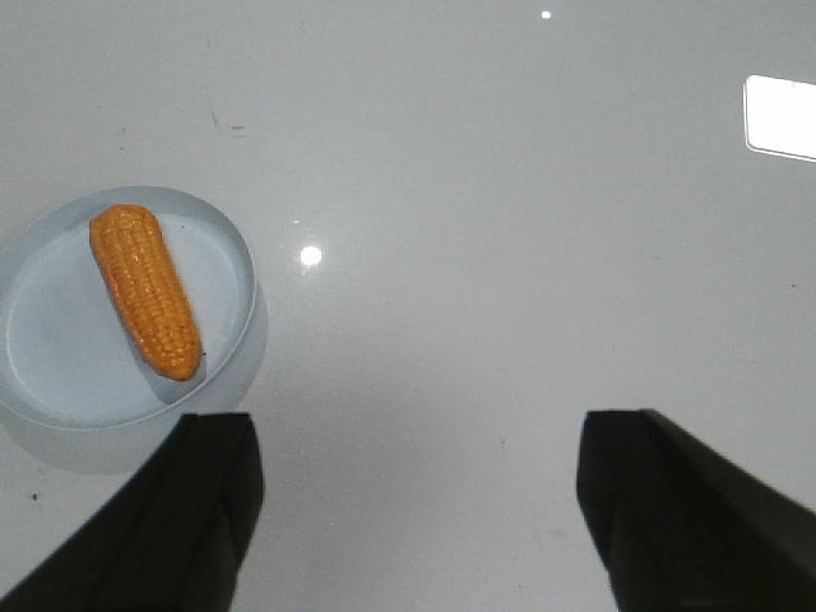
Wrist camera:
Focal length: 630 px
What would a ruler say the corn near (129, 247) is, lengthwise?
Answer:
around 12.9 cm
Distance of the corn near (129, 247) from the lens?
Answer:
around 41.5 cm
